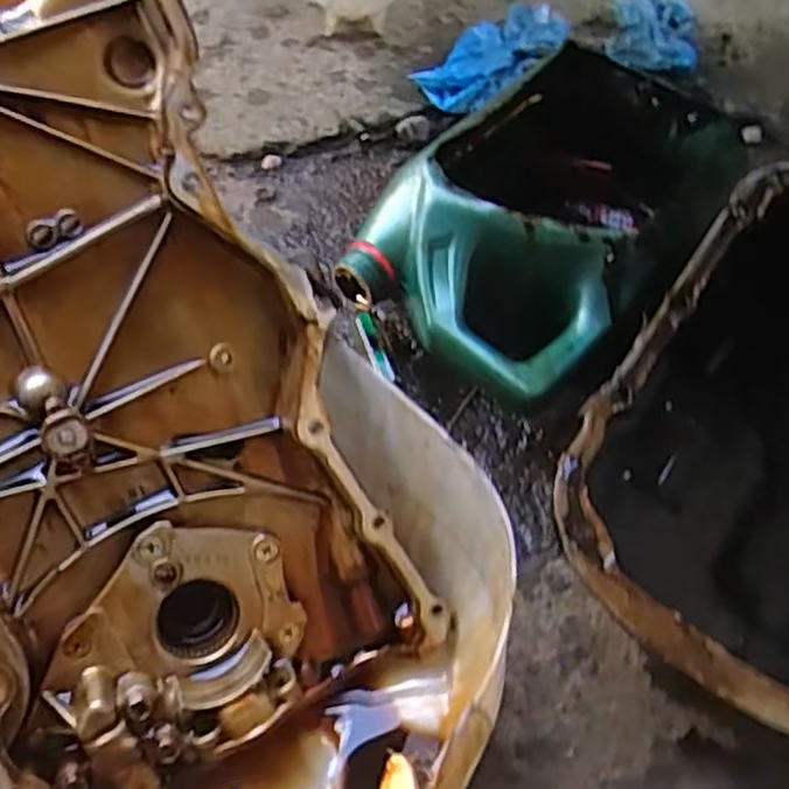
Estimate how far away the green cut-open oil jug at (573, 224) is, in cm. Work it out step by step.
Edge pixels: (647, 73), (456, 368)
Physical span ~ 25.5 cm
Span in the image = sqrt((647 - 456)**2 + (368 - 73)**2) = 351 px
Focal length ~ 800 px
Distance = focal length * physical span / span in the image = 800 * 25.5 / 351 = 58.1 cm
